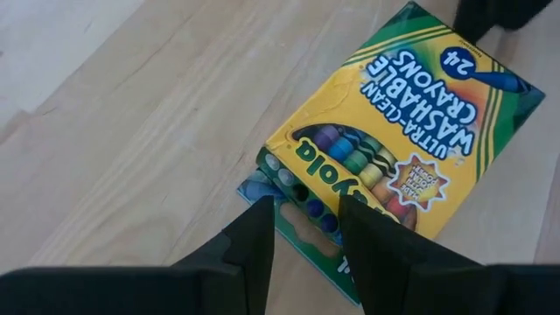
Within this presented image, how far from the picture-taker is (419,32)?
0.129m

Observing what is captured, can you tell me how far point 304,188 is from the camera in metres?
0.115

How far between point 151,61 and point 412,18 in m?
0.131

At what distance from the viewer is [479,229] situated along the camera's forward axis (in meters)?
0.130

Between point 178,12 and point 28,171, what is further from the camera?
point 178,12

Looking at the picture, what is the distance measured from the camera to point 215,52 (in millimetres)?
150

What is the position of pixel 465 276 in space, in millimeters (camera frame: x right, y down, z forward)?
(28, 18, 43)

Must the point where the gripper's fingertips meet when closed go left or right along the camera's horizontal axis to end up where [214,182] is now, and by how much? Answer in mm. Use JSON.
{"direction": "left", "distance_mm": 41}

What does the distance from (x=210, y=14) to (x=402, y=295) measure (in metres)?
0.160

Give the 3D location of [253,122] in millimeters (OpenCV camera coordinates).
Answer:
(-14, -18, 140)

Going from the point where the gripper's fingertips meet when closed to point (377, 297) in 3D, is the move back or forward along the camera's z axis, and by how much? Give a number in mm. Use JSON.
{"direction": "back", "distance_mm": 36}

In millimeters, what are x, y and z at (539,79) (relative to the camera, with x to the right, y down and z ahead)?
(140, -44, 153)

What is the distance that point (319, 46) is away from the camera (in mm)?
153

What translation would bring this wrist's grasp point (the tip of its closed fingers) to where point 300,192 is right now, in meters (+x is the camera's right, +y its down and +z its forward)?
(-0.003, -0.006, 0.008)

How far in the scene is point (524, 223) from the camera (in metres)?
0.131

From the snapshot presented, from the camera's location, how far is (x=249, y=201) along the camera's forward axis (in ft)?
0.425

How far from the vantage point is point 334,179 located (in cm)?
11.3

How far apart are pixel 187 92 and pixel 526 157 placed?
17.3cm

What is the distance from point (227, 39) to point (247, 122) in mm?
50

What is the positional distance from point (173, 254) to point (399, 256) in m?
0.096

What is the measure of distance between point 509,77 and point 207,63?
14.3cm

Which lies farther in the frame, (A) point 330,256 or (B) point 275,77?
(B) point 275,77

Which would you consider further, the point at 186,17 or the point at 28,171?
the point at 186,17

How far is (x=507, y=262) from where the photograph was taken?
0.126 metres

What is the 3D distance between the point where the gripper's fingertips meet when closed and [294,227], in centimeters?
2.1
